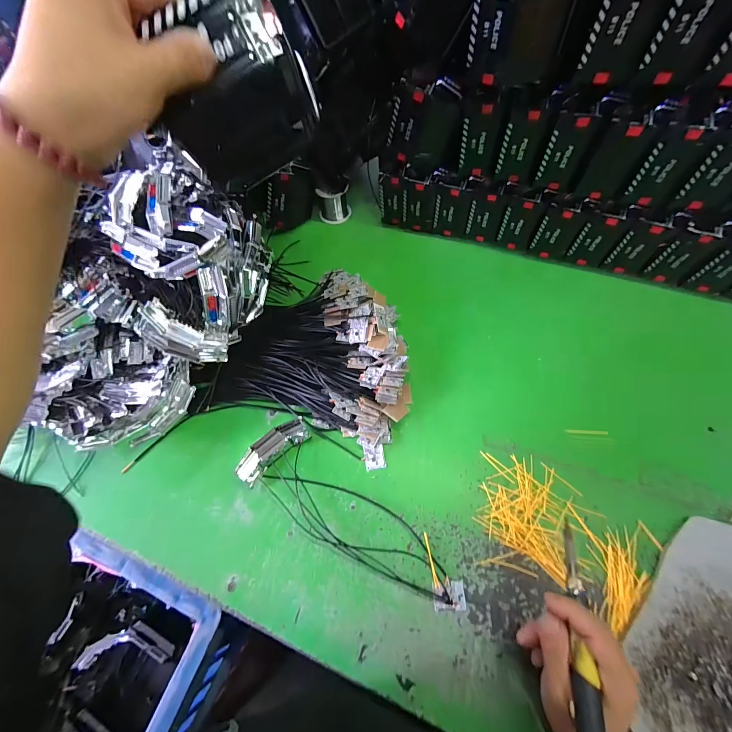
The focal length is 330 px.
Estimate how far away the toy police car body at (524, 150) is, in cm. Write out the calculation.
Opposite edges: (532, 108), (510, 184)
Real size: about 10.5 cm
Size in the image = sqrt((532 - 510)^2 + (184 - 108)^2) = 79 px
Distance from the camera = focal length * real size / size in the image = 330 * 10.5 / 79 = 43.9 cm
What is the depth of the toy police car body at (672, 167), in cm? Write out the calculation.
Opposite edges: (698, 125), (639, 208)
Real size: about 12.1 cm
Size in the image = sqrt((698 - 639)^2 + (208 - 125)^2) = 102 px
Distance from the camera = focal length * real size / size in the image = 330 * 12.1 / 102 = 39.1 cm
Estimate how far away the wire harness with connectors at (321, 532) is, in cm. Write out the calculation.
Opposite edges: (258, 440), (465, 611)
Real size: about 31.2 cm
Size in the image = sqrt((465 - 258)^2 + (611 - 440)^2) = 268 px
Distance from the camera = focal length * real size / size in the image = 330 * 31.2 / 268 = 38.4 cm
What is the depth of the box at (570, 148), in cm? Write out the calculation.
Opposite edges: (583, 113), (544, 191)
Real size: about 11.1 cm
Size in the image = sqrt((583 - 544)^2 + (191 - 113)^2) = 87 px
Distance from the camera = focal length * real size / size in the image = 330 * 11.1 / 87 = 42.1 cm
